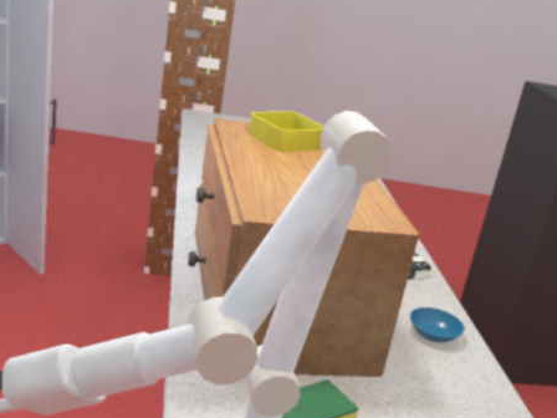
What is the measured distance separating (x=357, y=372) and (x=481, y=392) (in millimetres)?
196

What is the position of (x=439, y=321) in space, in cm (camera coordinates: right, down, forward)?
(28.0, 19.6, 124.9)

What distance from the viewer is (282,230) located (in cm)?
65.0

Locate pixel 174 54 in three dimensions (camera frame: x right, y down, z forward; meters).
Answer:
(-0.325, -0.486, 2.316)

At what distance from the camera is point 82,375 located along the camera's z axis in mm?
648

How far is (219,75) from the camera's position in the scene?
2356 millimetres

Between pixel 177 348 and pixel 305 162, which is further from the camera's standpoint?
pixel 305 162

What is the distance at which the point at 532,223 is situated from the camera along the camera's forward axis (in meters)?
2.155

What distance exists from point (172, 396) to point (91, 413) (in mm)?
1019

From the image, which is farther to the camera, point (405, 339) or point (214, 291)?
point (405, 339)

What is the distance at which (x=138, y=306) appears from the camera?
2403 mm

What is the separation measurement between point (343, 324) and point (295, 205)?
1.370 ft

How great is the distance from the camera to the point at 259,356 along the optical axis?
0.773 m

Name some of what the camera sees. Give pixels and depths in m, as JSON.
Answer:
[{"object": "sponge", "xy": [317, 414], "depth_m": 0.927}, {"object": "bowl", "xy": [437, 325], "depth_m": 1.246}, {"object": "tray", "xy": [282, 137], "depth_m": 1.229}]

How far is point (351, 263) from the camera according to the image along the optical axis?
0.995 meters

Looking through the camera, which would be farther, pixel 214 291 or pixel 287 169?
pixel 287 169

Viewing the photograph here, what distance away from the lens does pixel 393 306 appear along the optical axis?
1.036m

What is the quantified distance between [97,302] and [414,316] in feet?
4.654
